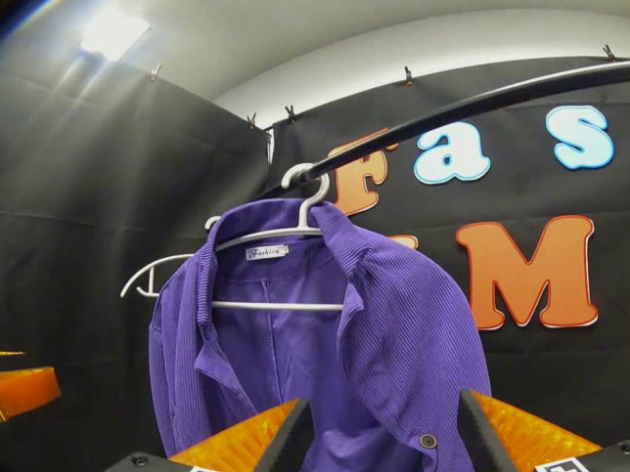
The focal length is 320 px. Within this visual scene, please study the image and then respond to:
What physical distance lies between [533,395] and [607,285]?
38.9 centimetres

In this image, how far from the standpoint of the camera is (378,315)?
1.037 feet

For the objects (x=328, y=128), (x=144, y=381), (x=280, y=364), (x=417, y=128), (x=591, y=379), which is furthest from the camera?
(x=328, y=128)

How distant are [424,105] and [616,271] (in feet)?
3.122

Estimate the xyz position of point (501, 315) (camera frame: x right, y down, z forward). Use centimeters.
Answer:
(47.9, 23.0, 68.2)

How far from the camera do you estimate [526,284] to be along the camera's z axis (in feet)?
2.165

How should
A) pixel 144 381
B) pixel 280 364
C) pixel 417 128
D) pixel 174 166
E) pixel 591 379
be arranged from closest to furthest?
pixel 417 128 < pixel 280 364 < pixel 591 379 < pixel 144 381 < pixel 174 166

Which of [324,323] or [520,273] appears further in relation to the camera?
[520,273]

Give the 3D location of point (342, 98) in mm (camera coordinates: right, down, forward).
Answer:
(100, -743, 1351)

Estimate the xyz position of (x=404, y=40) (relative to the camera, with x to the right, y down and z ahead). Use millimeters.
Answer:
(489, -1485, 1620)

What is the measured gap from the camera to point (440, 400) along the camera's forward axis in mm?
293

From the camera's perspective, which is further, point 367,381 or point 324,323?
point 324,323

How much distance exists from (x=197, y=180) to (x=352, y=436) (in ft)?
3.300

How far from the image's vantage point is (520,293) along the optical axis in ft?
2.175

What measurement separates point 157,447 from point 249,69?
284.3 cm

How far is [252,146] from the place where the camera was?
1339mm

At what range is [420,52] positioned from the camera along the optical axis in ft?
5.036

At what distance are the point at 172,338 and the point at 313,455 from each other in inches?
10.61

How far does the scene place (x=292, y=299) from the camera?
0.383 metres

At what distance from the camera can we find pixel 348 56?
1860mm

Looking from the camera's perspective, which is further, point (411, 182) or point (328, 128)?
point (328, 128)

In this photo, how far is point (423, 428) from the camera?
295 millimetres

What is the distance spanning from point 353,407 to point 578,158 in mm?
932
